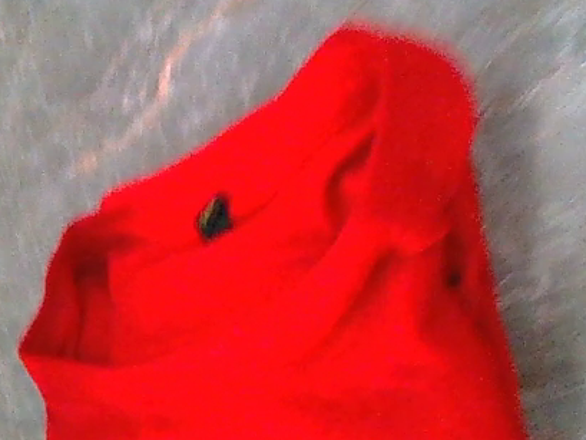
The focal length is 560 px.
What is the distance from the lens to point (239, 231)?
8.00 inches

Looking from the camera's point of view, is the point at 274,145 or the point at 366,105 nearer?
the point at 366,105

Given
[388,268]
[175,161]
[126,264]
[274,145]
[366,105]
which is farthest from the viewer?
[175,161]

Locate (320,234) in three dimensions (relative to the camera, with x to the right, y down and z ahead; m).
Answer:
(0.009, 0.005, 0.181)

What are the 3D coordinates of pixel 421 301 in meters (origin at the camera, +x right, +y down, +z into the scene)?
(0.034, 0.022, 0.148)

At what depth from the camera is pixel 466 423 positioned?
0.146 m

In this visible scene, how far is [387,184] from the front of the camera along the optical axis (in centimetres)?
14.1

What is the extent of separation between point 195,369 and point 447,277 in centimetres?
9.0

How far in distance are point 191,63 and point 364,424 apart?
0.187m

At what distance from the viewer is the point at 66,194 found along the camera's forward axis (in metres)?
0.336

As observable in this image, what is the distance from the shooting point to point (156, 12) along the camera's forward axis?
0.283 meters

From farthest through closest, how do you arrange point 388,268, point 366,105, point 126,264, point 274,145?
point 126,264, point 274,145, point 366,105, point 388,268

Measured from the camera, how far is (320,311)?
0.159m

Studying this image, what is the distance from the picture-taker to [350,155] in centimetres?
17.6

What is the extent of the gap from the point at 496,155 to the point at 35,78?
28.6 cm

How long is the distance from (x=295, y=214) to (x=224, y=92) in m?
0.097

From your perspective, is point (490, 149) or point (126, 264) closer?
point (490, 149)

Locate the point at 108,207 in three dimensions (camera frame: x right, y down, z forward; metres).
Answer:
(-0.083, -0.005, 0.250)

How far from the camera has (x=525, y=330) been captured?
185mm

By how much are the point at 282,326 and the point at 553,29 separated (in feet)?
0.407

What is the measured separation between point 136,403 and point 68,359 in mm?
45

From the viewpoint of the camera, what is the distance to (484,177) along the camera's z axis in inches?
7.53
